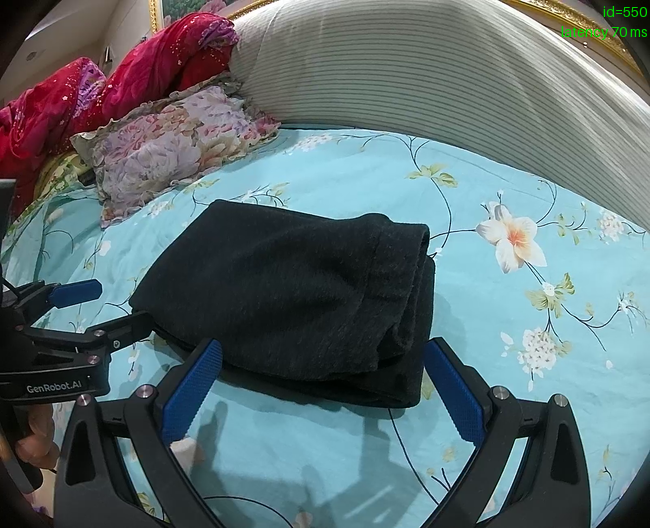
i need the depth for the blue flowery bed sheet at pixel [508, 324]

around 17.9 cm

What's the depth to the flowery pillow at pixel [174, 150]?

around 39.0 cm

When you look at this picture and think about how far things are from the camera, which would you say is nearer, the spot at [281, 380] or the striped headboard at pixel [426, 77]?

the spot at [281, 380]

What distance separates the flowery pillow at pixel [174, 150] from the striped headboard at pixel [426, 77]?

around 47.8 cm

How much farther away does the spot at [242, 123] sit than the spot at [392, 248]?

around 31.9 cm

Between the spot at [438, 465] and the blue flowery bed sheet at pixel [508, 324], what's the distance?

around 13.9 cm

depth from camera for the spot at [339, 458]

around 13.2 cm

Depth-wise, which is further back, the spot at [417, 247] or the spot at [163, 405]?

the spot at [417, 247]

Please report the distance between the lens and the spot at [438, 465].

around 11.6 cm

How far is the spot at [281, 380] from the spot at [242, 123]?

around 52.9 cm

